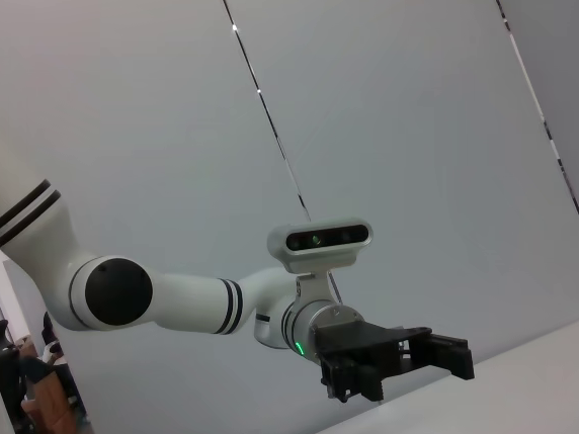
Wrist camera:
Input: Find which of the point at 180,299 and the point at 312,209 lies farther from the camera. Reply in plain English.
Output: The point at 312,209 is farther.
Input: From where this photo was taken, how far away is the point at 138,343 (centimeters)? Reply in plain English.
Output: The point at 138,343 sits about 91.4 cm away.
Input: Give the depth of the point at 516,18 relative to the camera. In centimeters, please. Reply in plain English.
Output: 93.6 cm.
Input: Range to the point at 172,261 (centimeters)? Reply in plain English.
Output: Somewhere near 91.8 cm.
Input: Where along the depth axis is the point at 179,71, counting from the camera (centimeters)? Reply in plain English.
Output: Maybe 91.8 cm.
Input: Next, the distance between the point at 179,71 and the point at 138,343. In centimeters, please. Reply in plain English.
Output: Looks like 40.8 cm.
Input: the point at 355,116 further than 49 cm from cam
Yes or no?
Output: Yes
